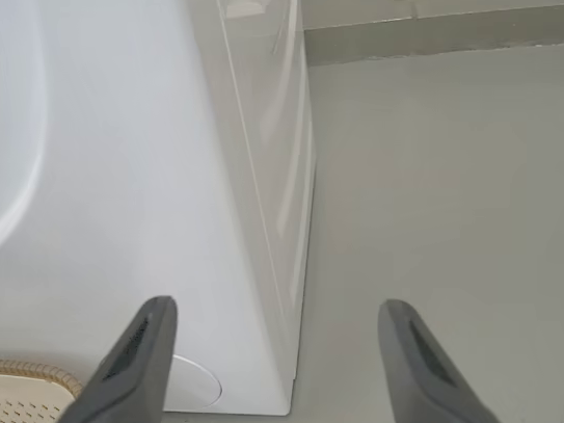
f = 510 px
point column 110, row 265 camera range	12.9 inches
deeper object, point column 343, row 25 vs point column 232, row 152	Point column 343, row 25
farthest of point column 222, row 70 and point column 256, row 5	Point column 256, row 5
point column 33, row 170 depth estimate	11.0 inches
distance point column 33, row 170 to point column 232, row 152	4.5 inches
